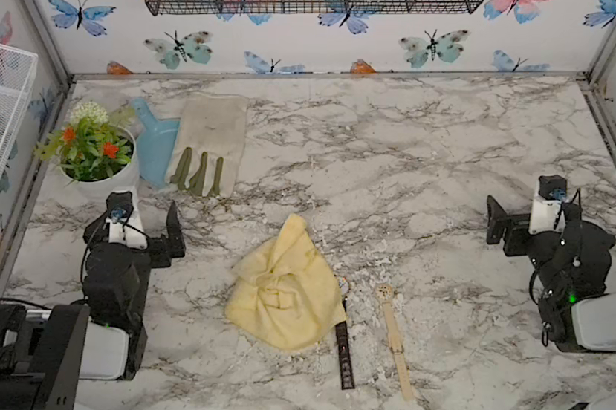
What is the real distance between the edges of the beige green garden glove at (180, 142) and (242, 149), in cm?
11.9
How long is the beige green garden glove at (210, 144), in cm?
24.3
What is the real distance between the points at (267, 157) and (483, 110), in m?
0.463
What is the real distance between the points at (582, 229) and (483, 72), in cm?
59.8
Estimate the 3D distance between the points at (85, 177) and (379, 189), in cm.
51.9
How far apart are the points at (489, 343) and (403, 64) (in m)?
0.616
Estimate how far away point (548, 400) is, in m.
0.821
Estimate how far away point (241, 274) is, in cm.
90.2
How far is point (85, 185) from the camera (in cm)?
93.6
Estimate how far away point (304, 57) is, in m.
1.242
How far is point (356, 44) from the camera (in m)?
1.202
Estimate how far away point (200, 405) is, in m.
0.814
